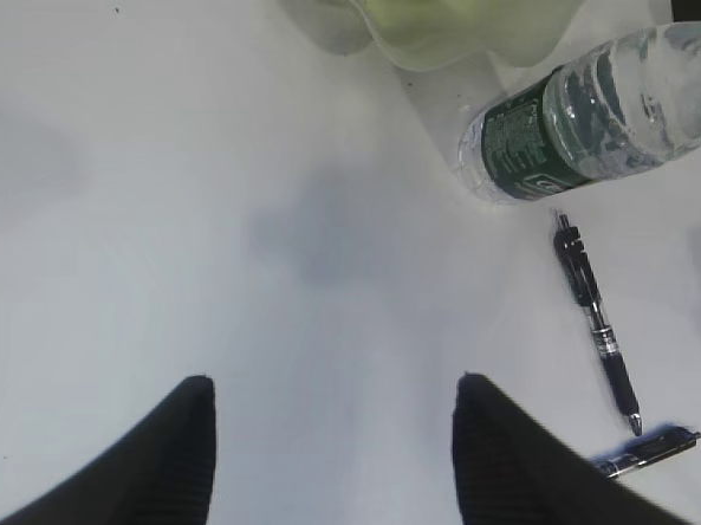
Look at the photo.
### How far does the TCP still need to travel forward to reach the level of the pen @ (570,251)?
241mm

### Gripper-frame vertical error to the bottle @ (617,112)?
Up 44mm

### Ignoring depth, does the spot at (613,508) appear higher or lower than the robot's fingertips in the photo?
Lower

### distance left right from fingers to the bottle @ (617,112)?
Right 119mm

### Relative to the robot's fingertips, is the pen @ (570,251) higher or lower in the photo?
Higher

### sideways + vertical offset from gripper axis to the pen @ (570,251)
Right 148mm, then down 49mm

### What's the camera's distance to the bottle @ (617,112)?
246mm

